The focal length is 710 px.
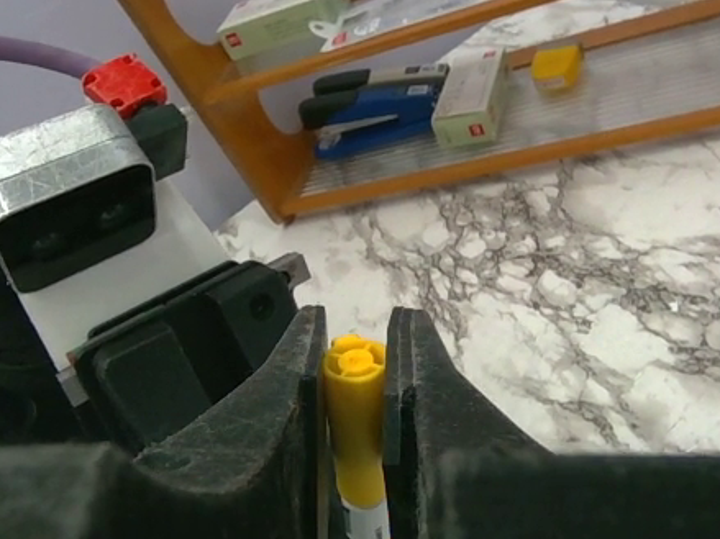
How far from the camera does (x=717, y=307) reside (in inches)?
17.02

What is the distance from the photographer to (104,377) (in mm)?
188

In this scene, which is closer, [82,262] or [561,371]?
[82,262]

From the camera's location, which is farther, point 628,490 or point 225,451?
point 225,451

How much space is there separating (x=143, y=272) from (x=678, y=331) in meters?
0.35

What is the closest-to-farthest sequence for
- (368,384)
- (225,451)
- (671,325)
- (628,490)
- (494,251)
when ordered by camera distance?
(628,490) → (225,451) → (368,384) → (671,325) → (494,251)

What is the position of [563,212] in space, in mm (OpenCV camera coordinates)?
(161, -45, 554)

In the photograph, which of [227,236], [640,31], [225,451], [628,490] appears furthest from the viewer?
[227,236]

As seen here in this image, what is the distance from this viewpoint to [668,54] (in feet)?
2.07

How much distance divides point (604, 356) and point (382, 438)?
15.59 inches

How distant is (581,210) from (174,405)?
425mm

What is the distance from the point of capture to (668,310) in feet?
1.47

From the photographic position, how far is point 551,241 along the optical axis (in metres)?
0.54

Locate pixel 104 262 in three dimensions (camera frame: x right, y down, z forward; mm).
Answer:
(-72, -2, 206)

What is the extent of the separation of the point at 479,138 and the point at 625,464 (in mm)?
626

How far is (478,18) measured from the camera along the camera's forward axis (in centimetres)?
50.5

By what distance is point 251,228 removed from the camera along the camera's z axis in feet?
2.46

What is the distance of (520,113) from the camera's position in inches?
26.26

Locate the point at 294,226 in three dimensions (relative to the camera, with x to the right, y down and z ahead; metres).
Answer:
(-0.064, -0.043, 0.713)

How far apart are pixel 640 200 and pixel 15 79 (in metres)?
0.57

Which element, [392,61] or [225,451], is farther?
[392,61]

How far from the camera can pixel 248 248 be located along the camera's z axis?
0.72 metres

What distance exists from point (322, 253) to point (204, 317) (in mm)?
456
